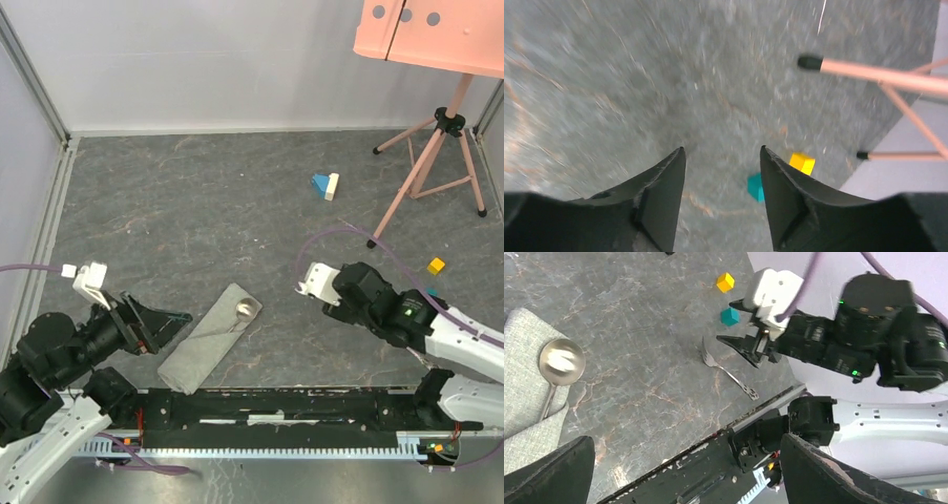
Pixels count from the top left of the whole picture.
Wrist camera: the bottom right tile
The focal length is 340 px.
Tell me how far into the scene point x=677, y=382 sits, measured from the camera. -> 53 cm
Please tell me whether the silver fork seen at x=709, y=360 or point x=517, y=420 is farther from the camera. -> The silver fork seen at x=709, y=360
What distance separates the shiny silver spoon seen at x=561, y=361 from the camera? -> 35 cm
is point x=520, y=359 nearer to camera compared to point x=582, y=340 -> Yep
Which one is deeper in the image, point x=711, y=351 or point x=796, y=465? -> Point x=711, y=351
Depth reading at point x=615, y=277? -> 49 cm
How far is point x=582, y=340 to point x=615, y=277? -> 13 cm
